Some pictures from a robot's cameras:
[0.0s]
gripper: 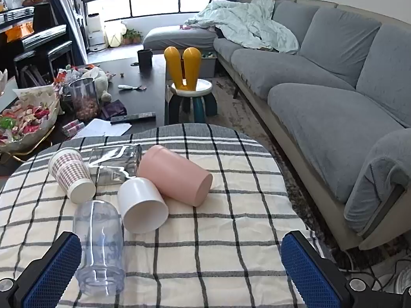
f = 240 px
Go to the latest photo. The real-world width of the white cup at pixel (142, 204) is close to 6.3 cm.
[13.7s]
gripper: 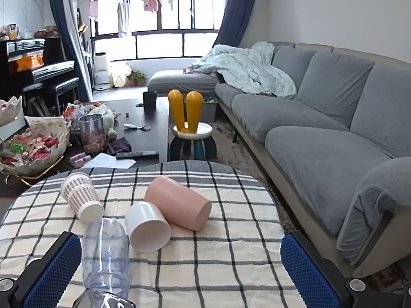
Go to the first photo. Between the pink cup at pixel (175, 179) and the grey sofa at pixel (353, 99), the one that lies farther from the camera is the grey sofa.
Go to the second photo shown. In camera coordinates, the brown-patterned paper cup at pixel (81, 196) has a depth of 42.3 cm.
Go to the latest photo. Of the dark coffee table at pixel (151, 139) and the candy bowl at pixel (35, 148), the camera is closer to the candy bowl.
